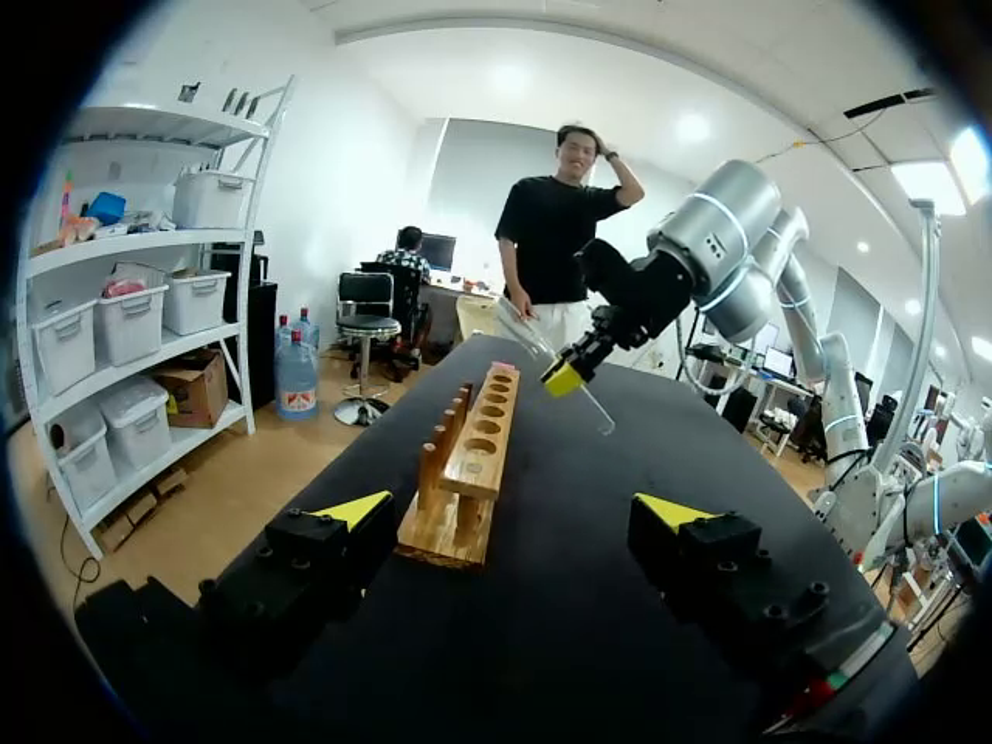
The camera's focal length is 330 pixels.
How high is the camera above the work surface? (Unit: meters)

0.201

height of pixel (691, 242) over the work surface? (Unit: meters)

0.282

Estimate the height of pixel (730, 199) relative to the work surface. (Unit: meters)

0.352

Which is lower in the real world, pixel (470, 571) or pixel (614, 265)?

pixel (470, 571)

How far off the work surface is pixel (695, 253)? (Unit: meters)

0.272

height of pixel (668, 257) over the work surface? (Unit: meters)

0.260

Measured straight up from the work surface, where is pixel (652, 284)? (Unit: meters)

0.227

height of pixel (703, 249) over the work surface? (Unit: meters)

0.279

